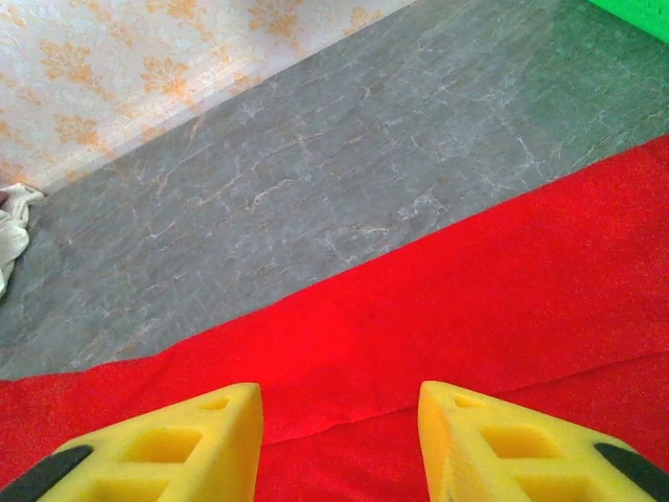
<question>In a left-to-right scan of the image, is the green basket near (651, 16) met after or before the midpoint?</question>
<answer>after</answer>
<question>If the red cloth near (533, 303) were pushed sideways toward the image's nearest edge, would it go right or left?</question>
<answer>right</answer>
